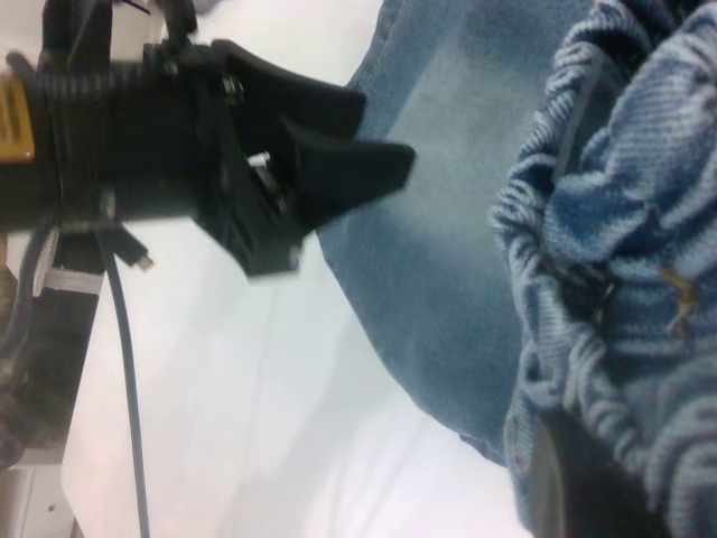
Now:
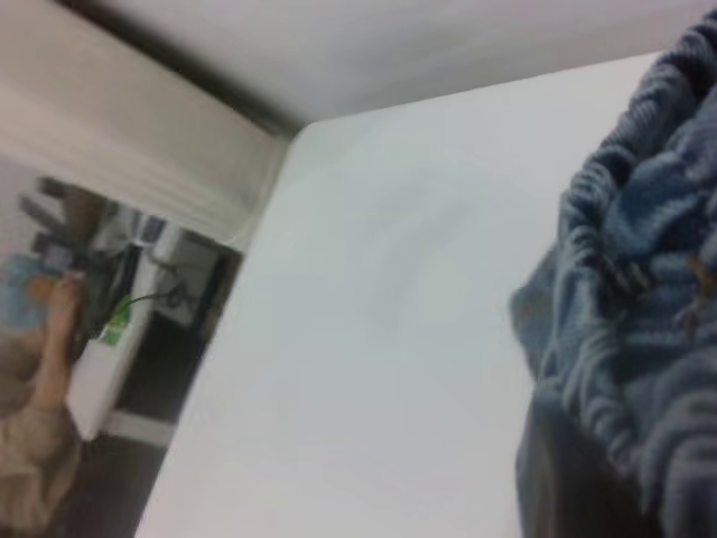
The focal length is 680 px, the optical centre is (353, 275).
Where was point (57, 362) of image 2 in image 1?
out of view
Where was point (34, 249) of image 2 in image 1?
out of view
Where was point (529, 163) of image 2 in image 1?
[324, 60]
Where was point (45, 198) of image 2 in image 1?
out of view
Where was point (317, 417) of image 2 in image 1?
[205, 254]
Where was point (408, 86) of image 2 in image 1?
out of view
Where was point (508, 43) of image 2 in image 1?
out of view
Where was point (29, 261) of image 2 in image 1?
out of view
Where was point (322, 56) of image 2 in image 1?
out of view
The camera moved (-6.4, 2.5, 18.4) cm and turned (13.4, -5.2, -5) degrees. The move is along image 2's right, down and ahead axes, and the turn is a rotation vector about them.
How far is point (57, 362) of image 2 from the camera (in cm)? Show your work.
Match in image 1: out of view, so can't triangulate
Depth by eye ≈ 208.2 cm
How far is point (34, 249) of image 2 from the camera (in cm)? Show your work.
Match in image 1: out of view, so can't triangulate
Depth by eye ≈ 255.0 cm
